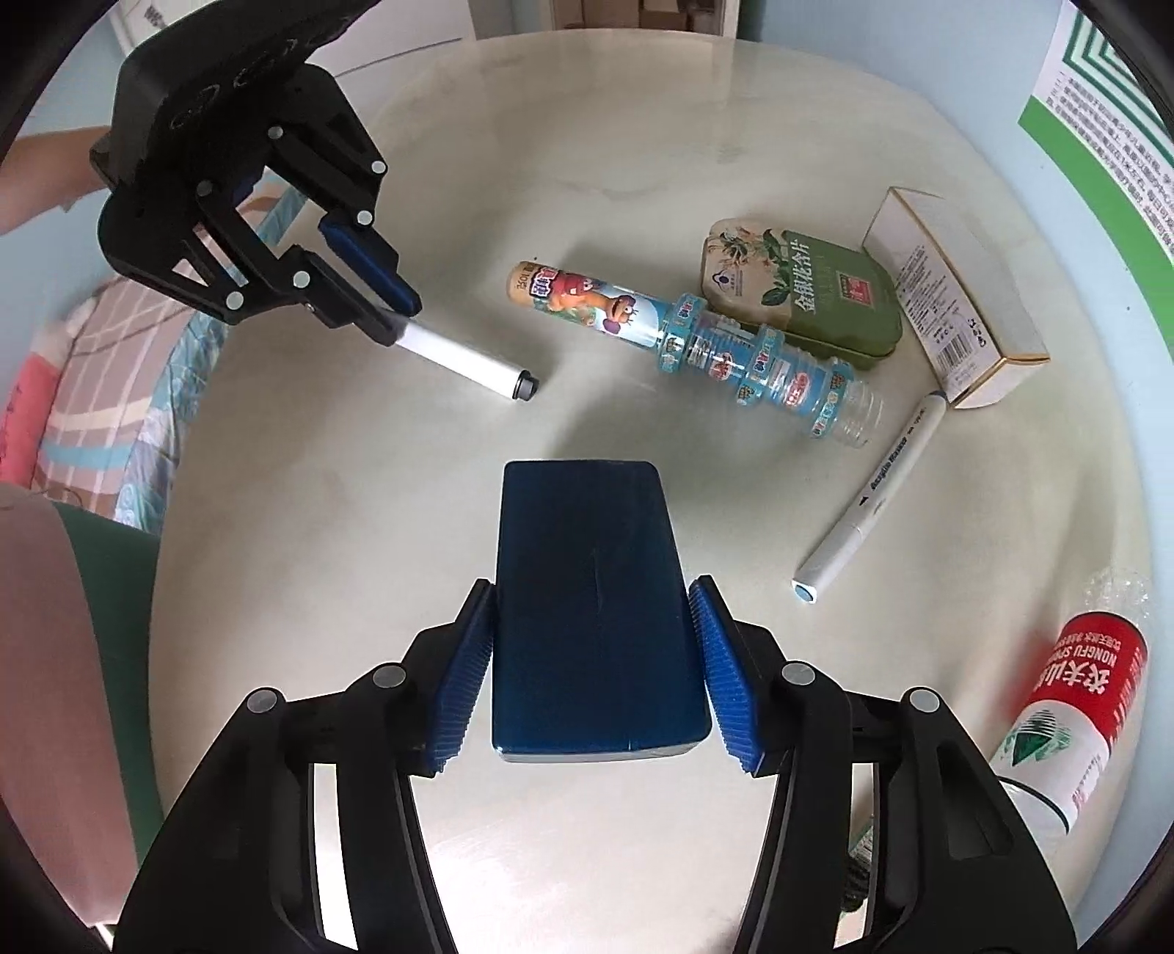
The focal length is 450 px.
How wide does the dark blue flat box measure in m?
0.047 m

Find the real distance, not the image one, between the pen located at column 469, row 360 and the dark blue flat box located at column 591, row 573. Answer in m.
0.099 m

